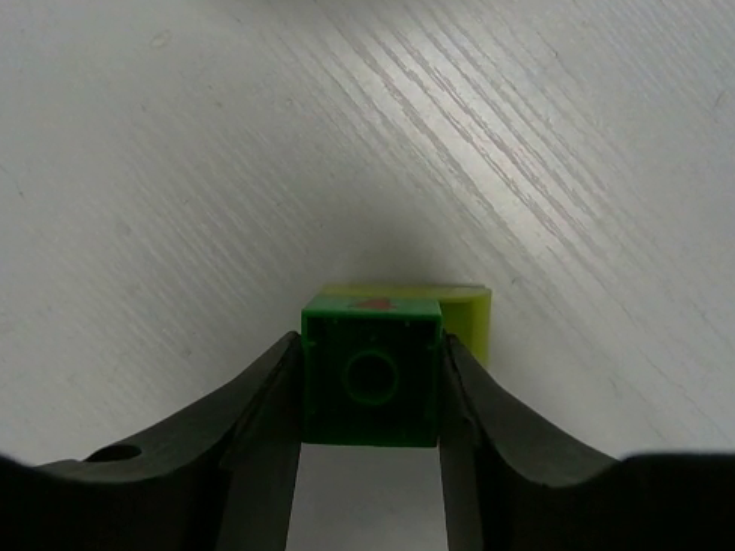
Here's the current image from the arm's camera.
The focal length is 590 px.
- Tell me the distance between the camera and the lime-yellow lego near [469, 316]. Round it.
- I'd estimate 16 cm.
- Find the real distance, not the image one, between the surface at [261, 2] and the green lego near [371, 371]. Round it.
- About 11 cm.
- Using depth, how far is the lime-yellow lego near [469, 316] from the surface at [505, 356]? Round it.
- About 2 cm, straight-line.
- How far back from the lens is the green lego near [371, 371]? Round it.
- Looks like 14 cm.
- Tell me if the surface at [375, 255] is beyond 9 cm from the camera. Yes or no?
- yes
- I'd like the distance from the camera to the surface at [530, 188]. Round it.
- 17 cm.
- Depth of the surface at [50, 398] from the viewer? Round it.
- It's 19 cm away.
